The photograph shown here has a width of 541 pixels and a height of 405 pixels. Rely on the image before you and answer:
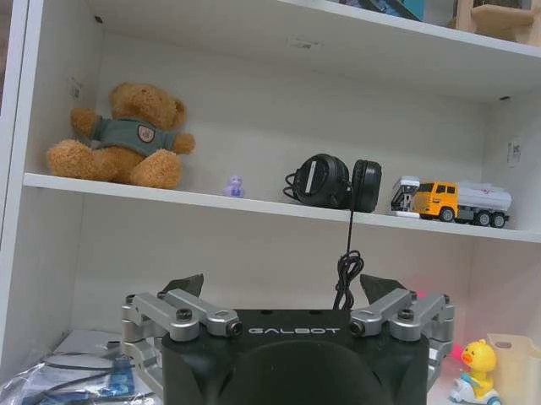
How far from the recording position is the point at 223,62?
75.0 centimetres

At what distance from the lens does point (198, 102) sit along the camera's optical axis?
0.74m

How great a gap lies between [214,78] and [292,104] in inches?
7.46

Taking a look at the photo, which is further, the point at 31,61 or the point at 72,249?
the point at 72,249

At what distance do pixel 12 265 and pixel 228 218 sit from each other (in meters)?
0.41

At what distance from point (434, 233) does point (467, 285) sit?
17.3cm

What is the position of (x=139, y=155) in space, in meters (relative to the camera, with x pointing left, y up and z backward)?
(0.232, 0.091, -0.603)

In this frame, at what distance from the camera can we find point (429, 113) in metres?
0.83

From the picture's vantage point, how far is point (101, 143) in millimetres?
601

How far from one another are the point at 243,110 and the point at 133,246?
39.5 cm

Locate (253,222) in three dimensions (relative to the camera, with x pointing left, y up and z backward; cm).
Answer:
(3.0, -4.0, -77.1)

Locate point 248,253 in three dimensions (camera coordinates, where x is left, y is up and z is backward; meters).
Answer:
(0.042, -0.113, -0.771)

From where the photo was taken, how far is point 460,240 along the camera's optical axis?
0.85 meters

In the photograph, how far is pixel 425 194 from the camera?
0.70 metres

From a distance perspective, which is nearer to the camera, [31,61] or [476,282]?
[31,61]

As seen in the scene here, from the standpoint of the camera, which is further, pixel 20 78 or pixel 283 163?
pixel 283 163

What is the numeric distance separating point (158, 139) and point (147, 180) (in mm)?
129

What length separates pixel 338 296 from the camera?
54.5 centimetres

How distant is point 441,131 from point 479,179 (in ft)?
0.54

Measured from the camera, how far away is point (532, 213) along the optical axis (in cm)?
71.0

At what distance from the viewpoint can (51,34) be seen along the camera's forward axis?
502mm

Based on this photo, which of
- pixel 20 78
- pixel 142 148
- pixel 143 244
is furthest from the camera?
pixel 143 244

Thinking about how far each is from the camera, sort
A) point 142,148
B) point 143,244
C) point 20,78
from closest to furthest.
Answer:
1. point 20,78
2. point 142,148
3. point 143,244
